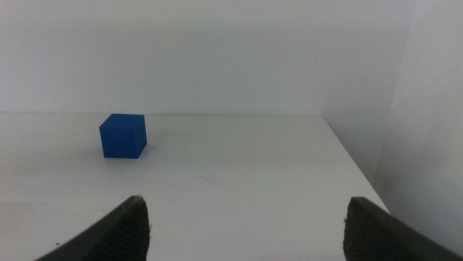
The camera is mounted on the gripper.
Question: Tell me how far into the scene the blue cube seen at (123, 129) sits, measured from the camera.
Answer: 47.4 cm.

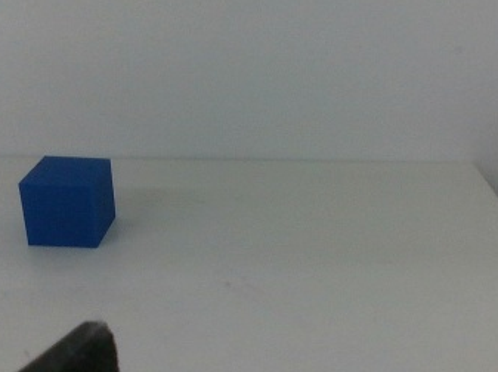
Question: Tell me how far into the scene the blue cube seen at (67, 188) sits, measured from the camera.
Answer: 47.5 cm.

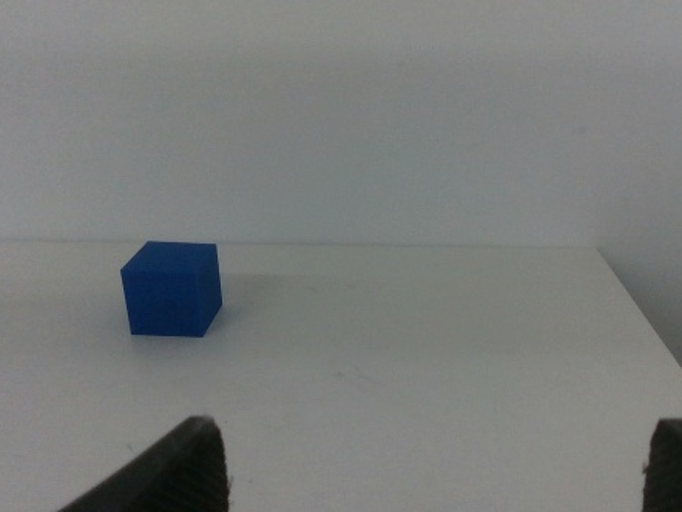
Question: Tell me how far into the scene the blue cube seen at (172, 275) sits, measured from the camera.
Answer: 47.5 cm.

